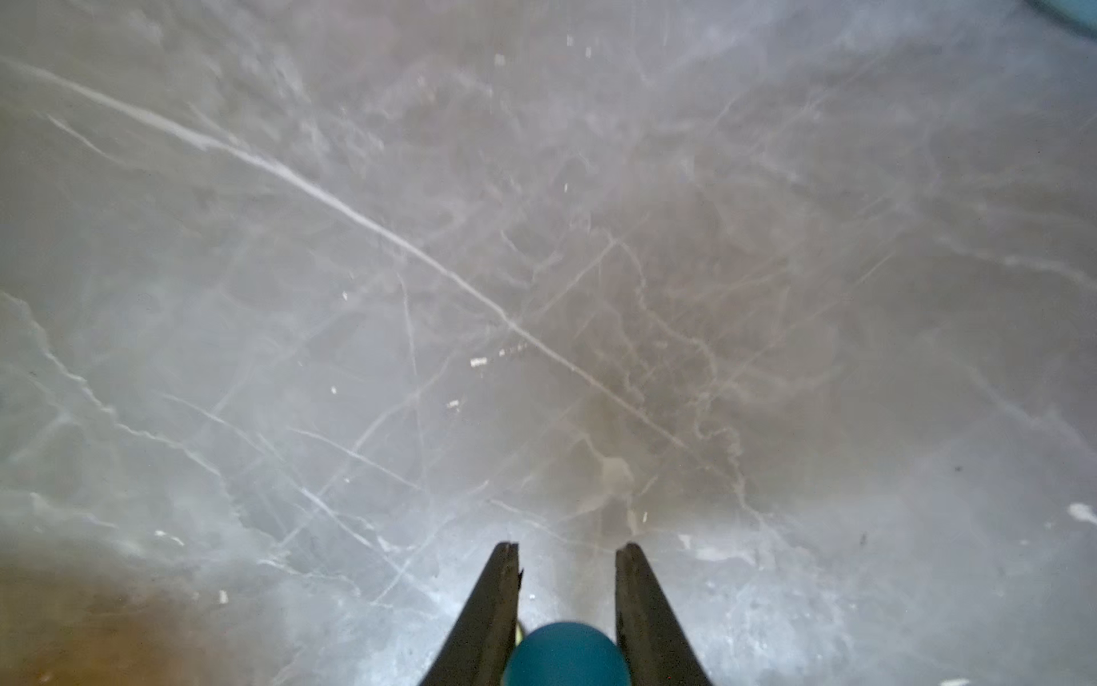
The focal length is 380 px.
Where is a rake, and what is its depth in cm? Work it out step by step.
Pixel: (564, 653)
Edge pixels: (511, 653), (621, 653)
Span in pixels = 621 − 511 = 110 px
Actual span ≈ 1.8 cm
Depth = focal length × actual span / span in pixels = 380 × 1.8 / 110 = 6.2 cm
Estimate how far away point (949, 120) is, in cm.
14.1
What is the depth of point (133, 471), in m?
0.15
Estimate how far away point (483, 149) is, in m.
0.15
